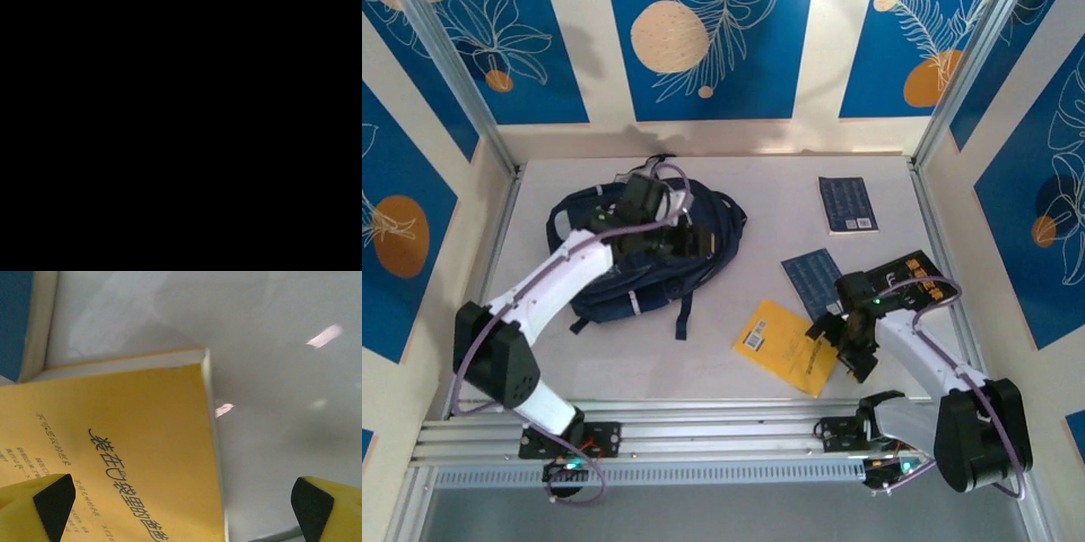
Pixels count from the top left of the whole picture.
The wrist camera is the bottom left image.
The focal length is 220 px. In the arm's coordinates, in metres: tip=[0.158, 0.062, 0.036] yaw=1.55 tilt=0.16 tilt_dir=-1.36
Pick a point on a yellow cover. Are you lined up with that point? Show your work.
Yellow cover: pixel (114, 458)
Spot straight below the gripper: (186, 468)
Offset right in the picture ≈ -0.034 m
Offset up in the picture ≈ 0.003 m
Picture right, in the arm's axes = (cos(yaw), sin(yaw)) = (cos(1.55), sin(1.55)) = (0.021, 1.000)
Picture up, in the arm's axes = (-sin(yaw), cos(yaw)) = (-1.000, 0.021)
Move = offset right * picture right + offset up * picture up = -0.034 * (0.021, 1.000) + 0.003 * (-1.000, 0.021) = (-0.004, -0.034) m
Goal = tip + move = (0.158, 0.062) + (-0.004, -0.034) = (0.154, 0.028) m
Length of the move = sqrt((-0.004)^2 + (-0.034)^2) = 0.034 m
Lined up (within 0.02 m)? 0.034 >= 0.02, so no
